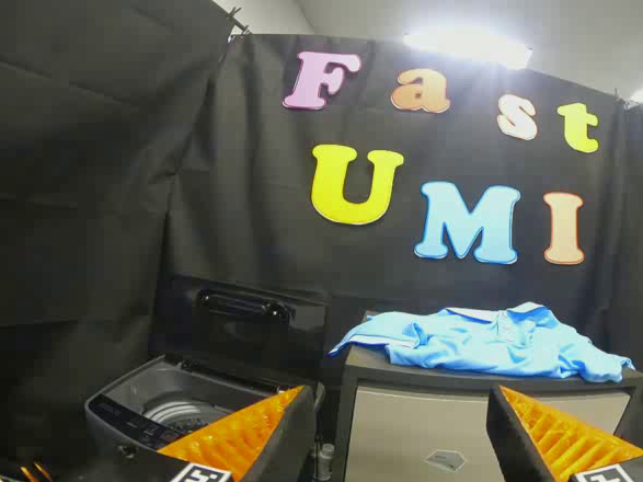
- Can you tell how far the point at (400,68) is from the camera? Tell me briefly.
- Approximately 1.209 metres.
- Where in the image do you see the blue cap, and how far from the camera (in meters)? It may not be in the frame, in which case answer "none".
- none
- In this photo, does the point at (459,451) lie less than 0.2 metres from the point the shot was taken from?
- no
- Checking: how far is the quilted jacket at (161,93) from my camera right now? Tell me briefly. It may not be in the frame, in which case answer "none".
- none
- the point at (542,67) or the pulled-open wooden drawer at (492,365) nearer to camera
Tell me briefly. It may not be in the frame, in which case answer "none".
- none
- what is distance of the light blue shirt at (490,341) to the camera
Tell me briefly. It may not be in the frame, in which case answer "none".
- Estimated at 0.392 metres.
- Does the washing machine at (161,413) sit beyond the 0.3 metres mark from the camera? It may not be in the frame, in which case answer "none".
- yes
